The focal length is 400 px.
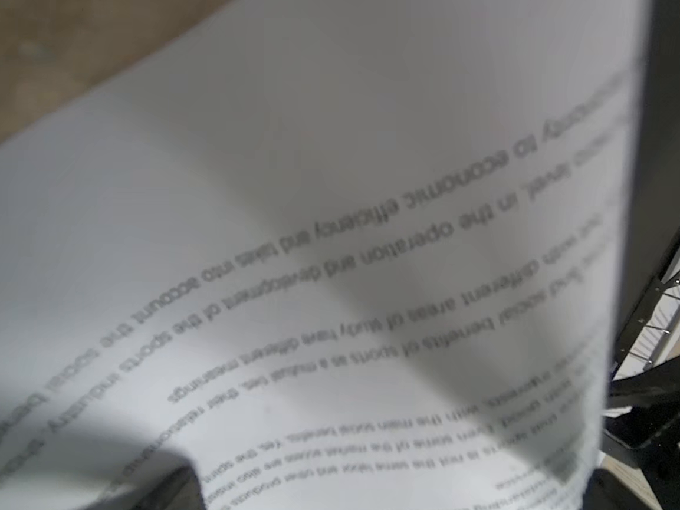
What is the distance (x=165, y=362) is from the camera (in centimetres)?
7.3

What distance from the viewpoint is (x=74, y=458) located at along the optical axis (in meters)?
0.072

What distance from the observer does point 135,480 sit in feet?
0.266

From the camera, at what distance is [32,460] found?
0.226 feet

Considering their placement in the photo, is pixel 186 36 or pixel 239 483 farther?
pixel 239 483

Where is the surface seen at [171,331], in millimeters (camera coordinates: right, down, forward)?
(-27, 12, 71)

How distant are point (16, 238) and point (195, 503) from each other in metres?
0.072

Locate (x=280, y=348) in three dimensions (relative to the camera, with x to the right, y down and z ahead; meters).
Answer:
(-0.011, 0.017, 0.081)

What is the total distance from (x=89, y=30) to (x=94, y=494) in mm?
71

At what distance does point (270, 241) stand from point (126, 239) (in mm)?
21

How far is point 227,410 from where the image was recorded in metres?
0.084

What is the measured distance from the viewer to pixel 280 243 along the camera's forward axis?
2.84 inches

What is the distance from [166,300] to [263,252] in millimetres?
17

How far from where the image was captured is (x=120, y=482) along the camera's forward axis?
0.079m

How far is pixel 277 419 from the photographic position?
8.9 cm

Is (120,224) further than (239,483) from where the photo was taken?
No
